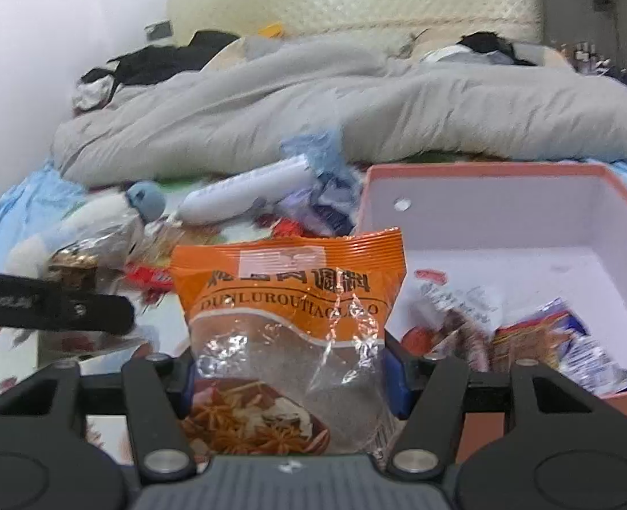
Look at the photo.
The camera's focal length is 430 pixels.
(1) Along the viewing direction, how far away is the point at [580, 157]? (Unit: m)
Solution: 0.671 meters.
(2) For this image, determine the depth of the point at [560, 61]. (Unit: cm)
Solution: 129.8 centimeters.
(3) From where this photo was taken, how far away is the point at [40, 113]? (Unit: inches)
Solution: 60.7 inches.
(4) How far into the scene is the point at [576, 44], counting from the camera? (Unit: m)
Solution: 1.568 meters.
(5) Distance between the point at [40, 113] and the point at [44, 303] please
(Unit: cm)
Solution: 191.1 centimeters.
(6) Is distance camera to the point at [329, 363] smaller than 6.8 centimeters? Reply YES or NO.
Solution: NO.
